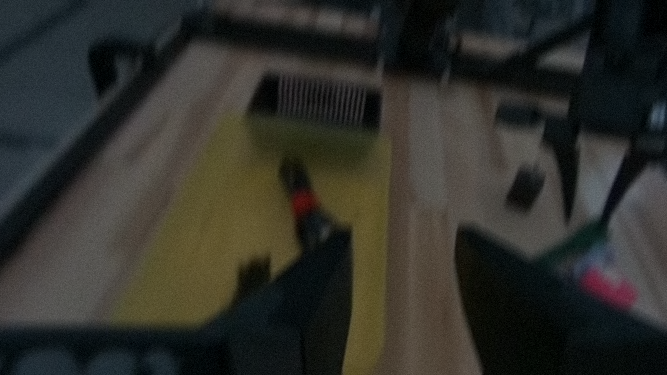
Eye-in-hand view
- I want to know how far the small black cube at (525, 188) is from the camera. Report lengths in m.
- 0.477 meters
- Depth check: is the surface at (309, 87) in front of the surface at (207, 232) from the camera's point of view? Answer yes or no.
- No
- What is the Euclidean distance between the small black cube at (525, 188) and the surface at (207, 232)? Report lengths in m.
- 0.346 meters
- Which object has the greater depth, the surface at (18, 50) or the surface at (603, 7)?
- The surface at (18, 50)
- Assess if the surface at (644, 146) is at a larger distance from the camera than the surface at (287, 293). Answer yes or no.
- Yes
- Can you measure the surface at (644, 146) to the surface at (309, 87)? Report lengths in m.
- 0.381 meters
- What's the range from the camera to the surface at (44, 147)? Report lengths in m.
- 1.730 meters
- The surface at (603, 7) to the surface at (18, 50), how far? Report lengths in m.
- 2.637 meters
